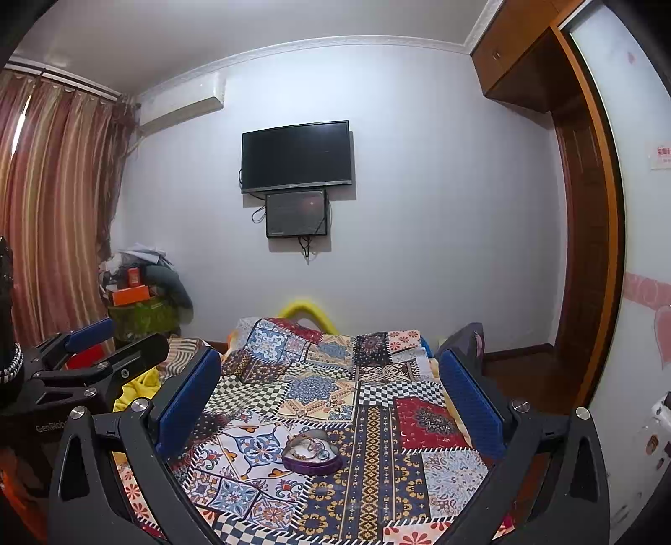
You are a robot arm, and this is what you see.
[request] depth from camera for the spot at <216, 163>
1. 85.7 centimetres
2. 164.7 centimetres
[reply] 2.
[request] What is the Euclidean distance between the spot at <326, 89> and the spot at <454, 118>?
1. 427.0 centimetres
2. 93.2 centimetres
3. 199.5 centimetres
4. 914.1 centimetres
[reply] 2.
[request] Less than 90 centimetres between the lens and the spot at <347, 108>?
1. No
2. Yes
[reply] 1.
